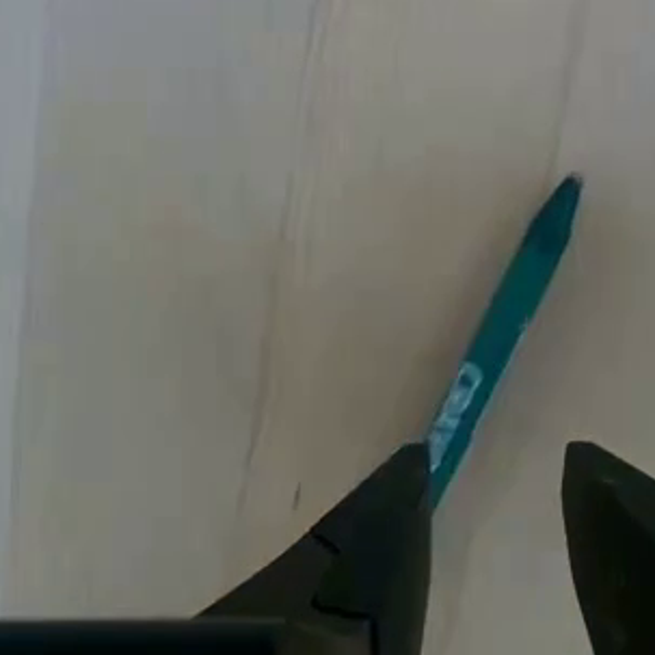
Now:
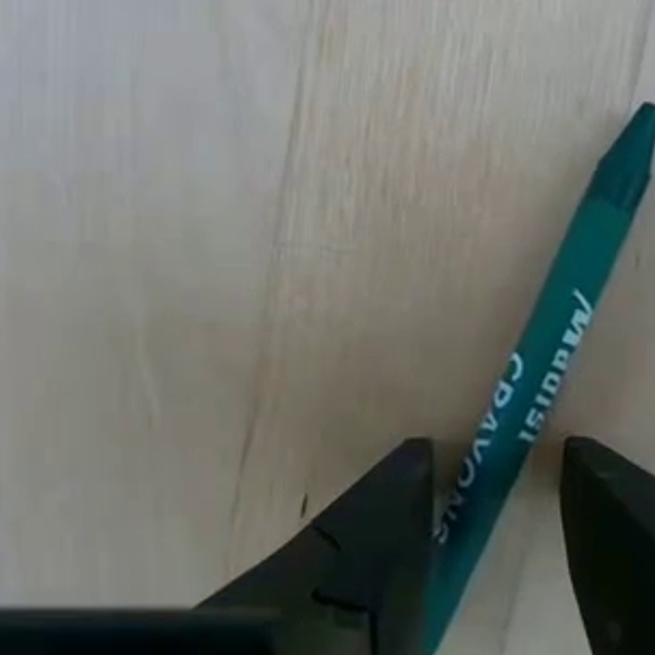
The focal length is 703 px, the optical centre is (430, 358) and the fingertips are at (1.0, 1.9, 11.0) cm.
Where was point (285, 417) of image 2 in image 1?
[282, 422]
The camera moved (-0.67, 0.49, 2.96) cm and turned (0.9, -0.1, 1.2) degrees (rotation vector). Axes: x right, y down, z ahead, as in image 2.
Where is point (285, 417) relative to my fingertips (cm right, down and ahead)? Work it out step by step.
Same point in image 1: (282, 422)
Lens distortion: small, but the parallax is too slight for a reliable depth
Depth by eye ≈ 10.8 cm
Right of the camera = (x - centre x) * depth / focal length = (285 - 430) * 10.8 / 703 = -2.2 cm
Down from the camera = (y - centre y) * depth / focal length = (417 - 358) * 10.8 / 703 = 0.9 cm
From the fingertips = (right, down, depth) - fingertips = (-2.2, 0.9, 10.8) - (1.0, 1.9, 11.0) = (-3.2, -1.0, -0.2) cm
Between the fingers? maybe
